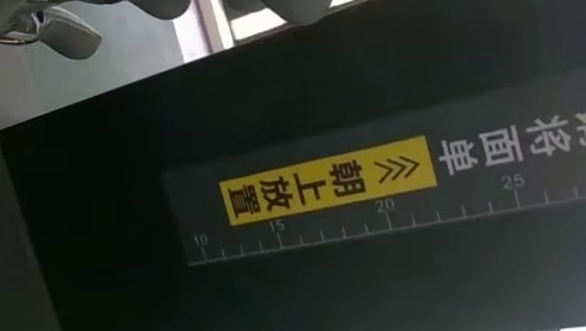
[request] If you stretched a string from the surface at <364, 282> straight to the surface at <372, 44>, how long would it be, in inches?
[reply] 3.8 inches
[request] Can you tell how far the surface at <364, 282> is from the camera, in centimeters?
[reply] 26.2 centimeters
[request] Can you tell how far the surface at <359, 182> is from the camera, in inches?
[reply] 10.0 inches
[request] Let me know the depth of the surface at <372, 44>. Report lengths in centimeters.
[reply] 24.1 centimeters
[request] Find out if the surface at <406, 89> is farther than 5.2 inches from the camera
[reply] Yes
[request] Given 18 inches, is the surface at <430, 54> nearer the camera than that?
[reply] Yes
